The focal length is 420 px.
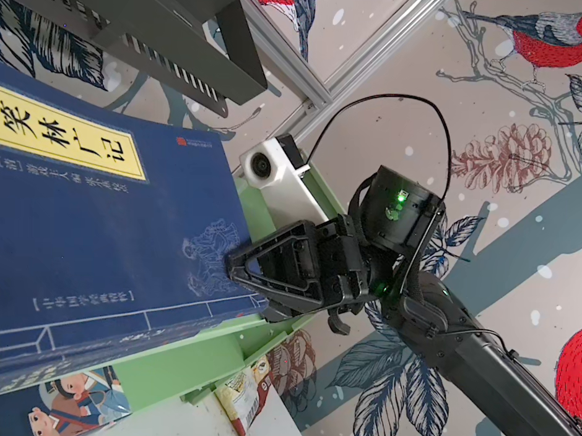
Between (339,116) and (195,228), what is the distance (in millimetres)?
666

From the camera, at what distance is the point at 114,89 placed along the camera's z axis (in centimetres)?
59.6

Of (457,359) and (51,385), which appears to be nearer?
(51,385)

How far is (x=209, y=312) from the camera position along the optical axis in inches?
9.99

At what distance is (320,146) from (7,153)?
747 millimetres

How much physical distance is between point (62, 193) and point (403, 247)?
0.909 feet

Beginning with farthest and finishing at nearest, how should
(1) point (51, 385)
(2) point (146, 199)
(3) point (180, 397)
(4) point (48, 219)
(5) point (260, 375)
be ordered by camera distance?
1. (5) point (260, 375)
2. (3) point (180, 397)
3. (1) point (51, 385)
4. (2) point (146, 199)
5. (4) point (48, 219)

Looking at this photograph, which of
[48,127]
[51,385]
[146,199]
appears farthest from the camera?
[51,385]

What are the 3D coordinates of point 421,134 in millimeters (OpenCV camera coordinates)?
(250, -145, 818)

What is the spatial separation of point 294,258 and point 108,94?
0.419 meters

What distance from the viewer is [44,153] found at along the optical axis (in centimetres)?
20.7

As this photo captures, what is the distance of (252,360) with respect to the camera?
1.902 feet

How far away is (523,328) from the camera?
722 mm

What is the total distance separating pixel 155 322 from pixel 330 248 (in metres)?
0.158

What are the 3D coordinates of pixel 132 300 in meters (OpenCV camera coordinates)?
(-0.080, 0.040, 0.209)

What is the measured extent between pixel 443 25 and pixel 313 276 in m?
0.681

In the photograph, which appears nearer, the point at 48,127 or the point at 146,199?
the point at 48,127

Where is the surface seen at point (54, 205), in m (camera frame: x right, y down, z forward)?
(-0.111, -0.005, 0.197)

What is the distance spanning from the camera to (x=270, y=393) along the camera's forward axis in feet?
2.678

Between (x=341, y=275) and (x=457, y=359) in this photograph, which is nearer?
(x=341, y=275)

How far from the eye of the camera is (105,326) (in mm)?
189

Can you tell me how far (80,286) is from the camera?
18.8 cm

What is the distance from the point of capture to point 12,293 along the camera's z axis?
15.9 centimetres
